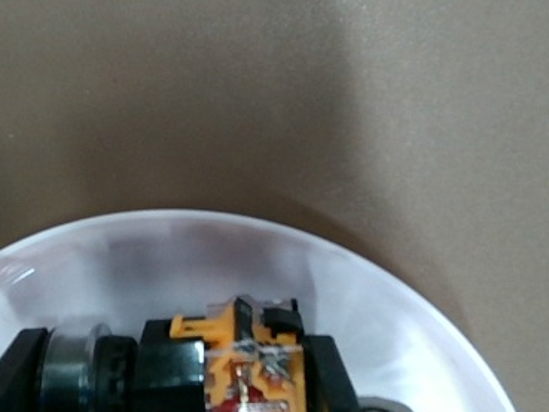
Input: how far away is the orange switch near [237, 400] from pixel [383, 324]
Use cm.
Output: 4.7
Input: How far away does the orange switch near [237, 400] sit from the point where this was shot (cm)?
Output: 13.6
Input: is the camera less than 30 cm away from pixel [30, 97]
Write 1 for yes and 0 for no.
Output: 1
